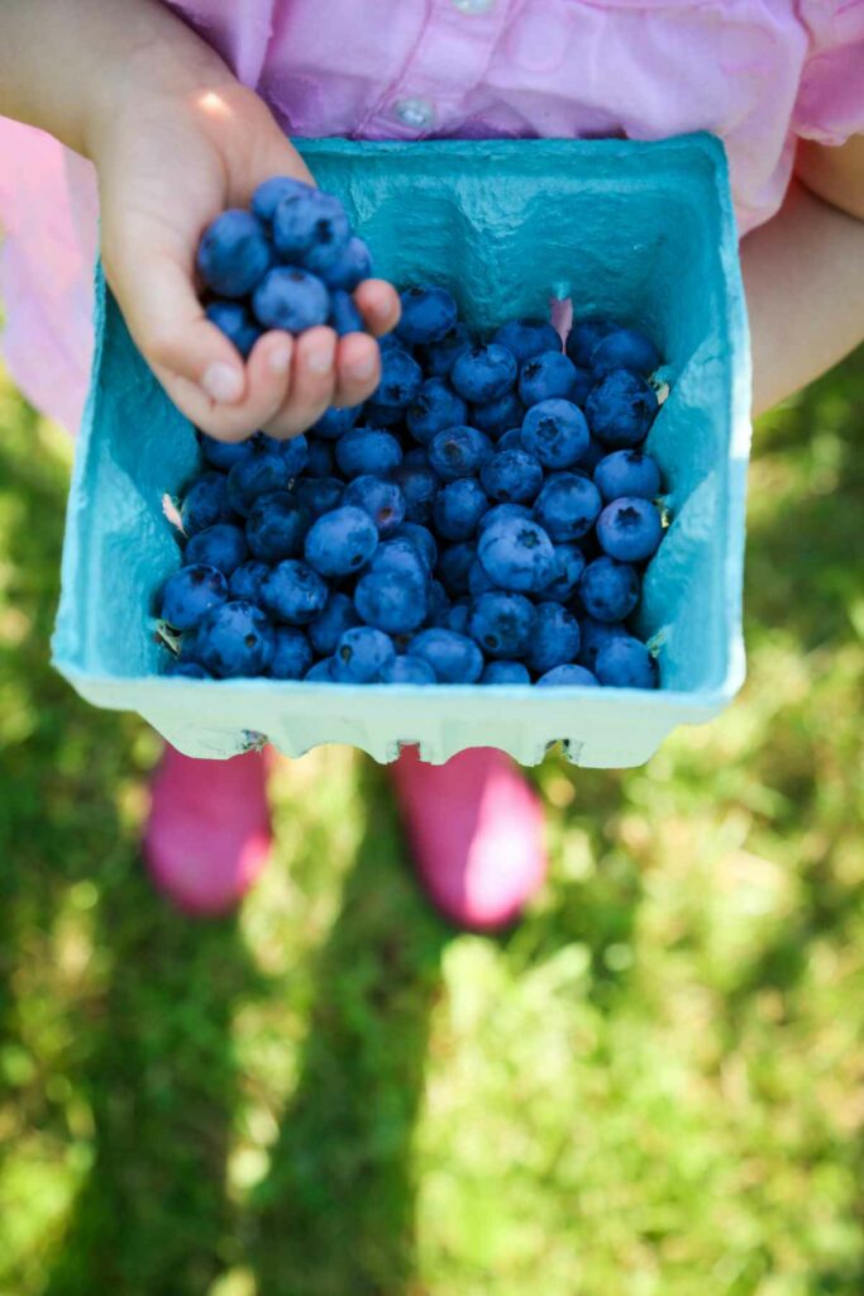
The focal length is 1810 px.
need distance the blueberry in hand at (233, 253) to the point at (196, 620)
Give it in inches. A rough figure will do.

3 inches.

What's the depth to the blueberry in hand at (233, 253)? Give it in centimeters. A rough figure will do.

35 centimeters.

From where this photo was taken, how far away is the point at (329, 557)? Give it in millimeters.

394 millimeters.

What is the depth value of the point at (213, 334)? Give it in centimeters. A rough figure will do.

35 centimeters.

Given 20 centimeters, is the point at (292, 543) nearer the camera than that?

No.

